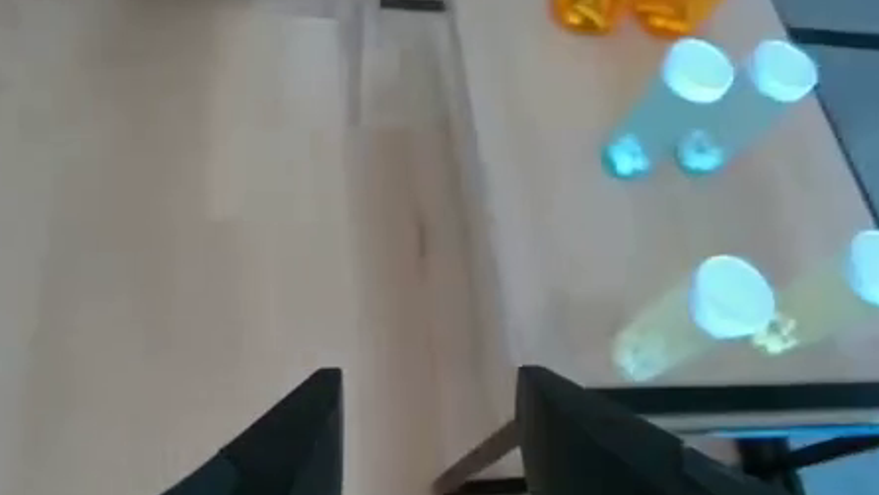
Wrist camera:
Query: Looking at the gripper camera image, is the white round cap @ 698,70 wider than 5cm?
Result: No
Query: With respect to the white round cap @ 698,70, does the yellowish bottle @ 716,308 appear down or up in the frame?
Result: Down
